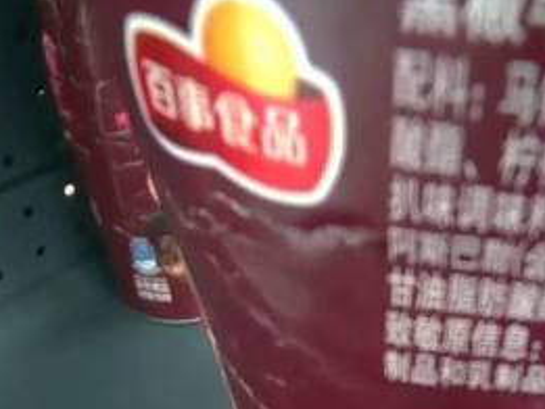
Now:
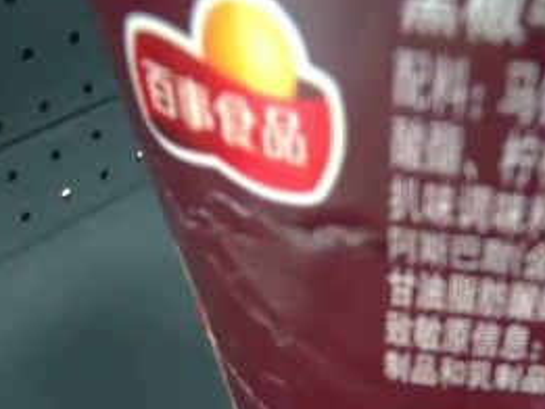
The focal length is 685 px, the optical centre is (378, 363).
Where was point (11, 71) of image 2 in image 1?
[22, 107]
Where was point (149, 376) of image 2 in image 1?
[161, 408]
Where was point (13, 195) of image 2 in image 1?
[28, 230]
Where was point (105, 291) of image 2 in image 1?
[116, 321]
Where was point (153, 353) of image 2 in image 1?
[165, 384]
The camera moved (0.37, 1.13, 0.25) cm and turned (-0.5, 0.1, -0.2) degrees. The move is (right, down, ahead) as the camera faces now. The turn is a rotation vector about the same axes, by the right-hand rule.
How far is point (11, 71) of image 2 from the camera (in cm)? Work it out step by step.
In image 1: (22, 107)
Lens distortion: small
Without the rotation = (22, 107) rotated by (0.5, -0.1, 0.2) degrees = (20, 99)
Parallax in y = 99 − 71 = 28 px
Pixels from centre = 99 − 363 = -264 px
Depth = (focal length × move down − pixels from centre × move ahead) ÷ parallax = (685 × 1.13 − (-264) × 0.25) ÷ 28 = (774.05 − (-66)) ÷ 28 = 840.05 ÷ 28 = 30.0 cm
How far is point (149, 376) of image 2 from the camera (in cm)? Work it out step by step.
In image 1: (161, 408)
Lens distortion: small
Without the rotation = (161, 408) rotated by (0.5, -0.1, 0.2) degrees = (160, 401)
Parallax in y = 401 − 376 = 25 px
Pixels from centre = 401 − 363 = 38 px
Depth = (focal length × move down − pixels from centre × move ahead) ÷ parallax = (685 × 1.13 − 38 × 0.25) ÷ 25 = (774.05 − 9.5) ÷ 25 = 764.55 ÷ 25 = 30.6 cm
